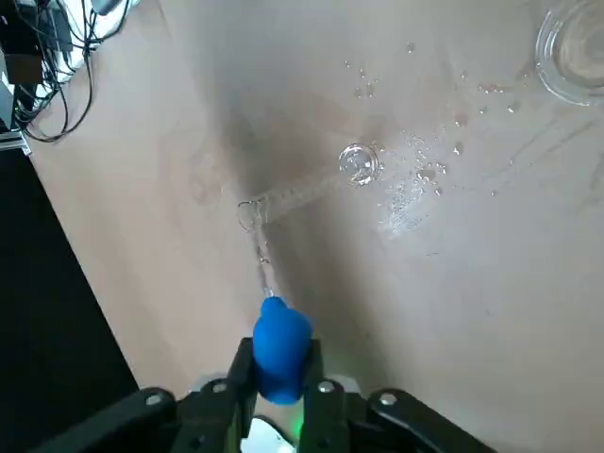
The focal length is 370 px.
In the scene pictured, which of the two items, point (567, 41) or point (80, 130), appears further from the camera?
point (80, 130)

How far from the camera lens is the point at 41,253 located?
1.162 metres

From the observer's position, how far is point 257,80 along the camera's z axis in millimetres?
575

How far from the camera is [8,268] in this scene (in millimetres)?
1088

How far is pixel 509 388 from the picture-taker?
0.512m

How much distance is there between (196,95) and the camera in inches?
26.03

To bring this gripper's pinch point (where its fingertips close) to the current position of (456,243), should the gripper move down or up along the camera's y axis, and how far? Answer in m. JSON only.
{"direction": "up", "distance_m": 0.033}

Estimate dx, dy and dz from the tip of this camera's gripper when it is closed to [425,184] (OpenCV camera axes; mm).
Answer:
(169, -112, 326)

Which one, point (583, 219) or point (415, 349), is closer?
point (583, 219)

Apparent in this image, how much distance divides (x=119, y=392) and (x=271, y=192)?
3.549 feet

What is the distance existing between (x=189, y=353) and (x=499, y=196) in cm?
88.6

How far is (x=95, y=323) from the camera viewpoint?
49.40 inches

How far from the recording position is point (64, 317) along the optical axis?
1.185 meters

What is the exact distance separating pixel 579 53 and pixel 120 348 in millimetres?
1450

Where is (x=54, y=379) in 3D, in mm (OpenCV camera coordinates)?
(-778, 475, 1132)

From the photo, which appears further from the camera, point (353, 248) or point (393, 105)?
point (353, 248)

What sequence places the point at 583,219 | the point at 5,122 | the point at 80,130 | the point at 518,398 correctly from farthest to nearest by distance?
the point at 5,122 > the point at 80,130 > the point at 518,398 > the point at 583,219

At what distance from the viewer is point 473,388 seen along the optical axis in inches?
21.40

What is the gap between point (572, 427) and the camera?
1.576ft

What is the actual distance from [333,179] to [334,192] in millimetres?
21

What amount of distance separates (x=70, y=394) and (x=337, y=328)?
101.2 cm

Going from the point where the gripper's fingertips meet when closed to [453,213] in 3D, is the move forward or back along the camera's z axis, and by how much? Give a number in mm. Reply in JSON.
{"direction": "forward", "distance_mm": 318}

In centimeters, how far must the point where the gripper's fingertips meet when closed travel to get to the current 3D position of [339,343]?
54.1

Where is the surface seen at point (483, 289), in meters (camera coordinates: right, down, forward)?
(0.241, 0.082, 0.485)

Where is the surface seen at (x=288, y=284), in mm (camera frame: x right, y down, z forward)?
(-28, 107, 692)

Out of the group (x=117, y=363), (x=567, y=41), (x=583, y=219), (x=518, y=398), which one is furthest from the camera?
(x=117, y=363)

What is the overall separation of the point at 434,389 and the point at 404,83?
18.34 inches
